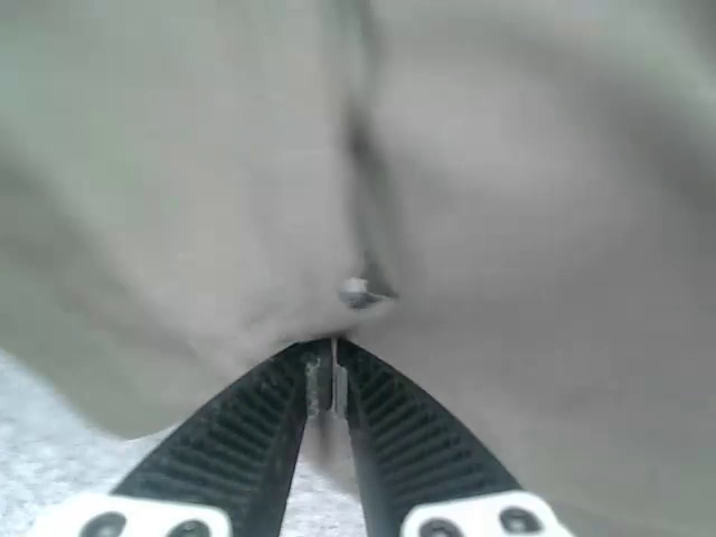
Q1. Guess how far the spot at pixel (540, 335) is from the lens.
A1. Depth: 13.8 centimetres.

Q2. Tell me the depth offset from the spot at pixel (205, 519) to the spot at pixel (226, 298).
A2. 6.2 centimetres behind.

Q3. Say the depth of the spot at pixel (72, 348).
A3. Roughly 14.2 centimetres.

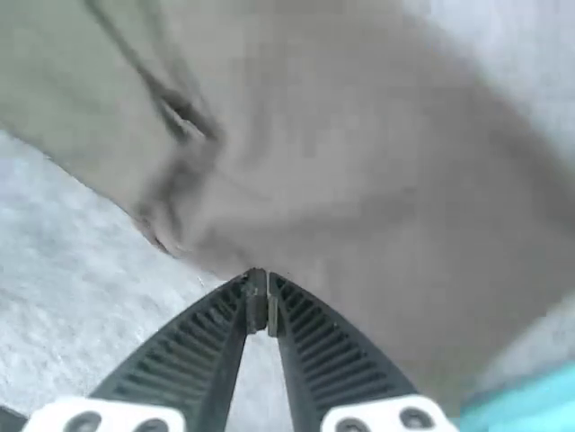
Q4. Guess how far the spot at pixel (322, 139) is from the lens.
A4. Depth: 18.8 centimetres.

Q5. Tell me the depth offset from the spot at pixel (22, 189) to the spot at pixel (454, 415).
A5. 6.0 centimetres behind.

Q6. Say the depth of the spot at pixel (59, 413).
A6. Roughly 7.1 centimetres.

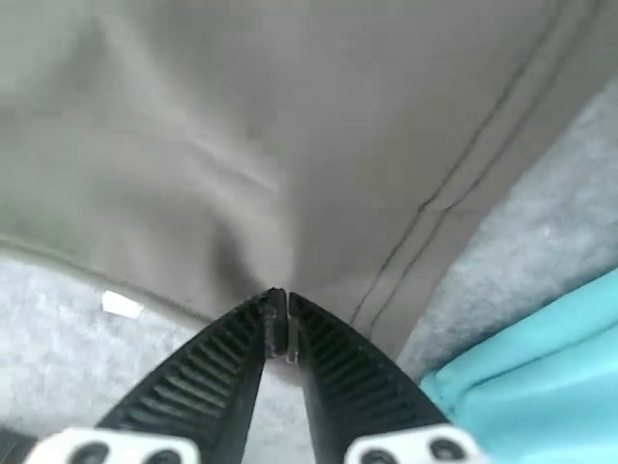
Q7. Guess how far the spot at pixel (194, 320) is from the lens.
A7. Depth: 16.0 centimetres.

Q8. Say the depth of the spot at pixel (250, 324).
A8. Roughly 11.6 centimetres.

